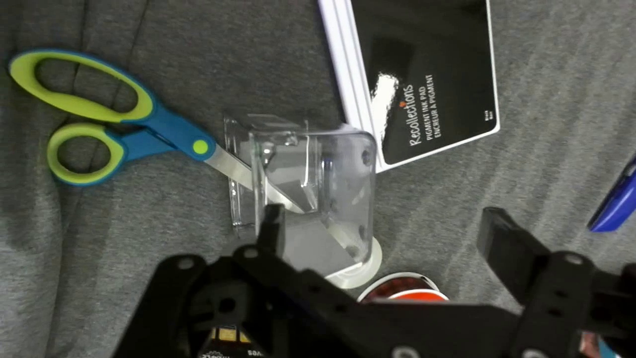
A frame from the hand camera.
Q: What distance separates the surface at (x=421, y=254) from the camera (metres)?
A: 0.345 m
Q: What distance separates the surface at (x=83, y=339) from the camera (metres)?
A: 0.294 m
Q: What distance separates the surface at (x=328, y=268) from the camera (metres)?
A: 0.228 m
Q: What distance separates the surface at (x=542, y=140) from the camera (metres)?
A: 0.340 m
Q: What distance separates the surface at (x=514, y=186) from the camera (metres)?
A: 0.347 m
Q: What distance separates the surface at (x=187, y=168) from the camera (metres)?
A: 0.276 m
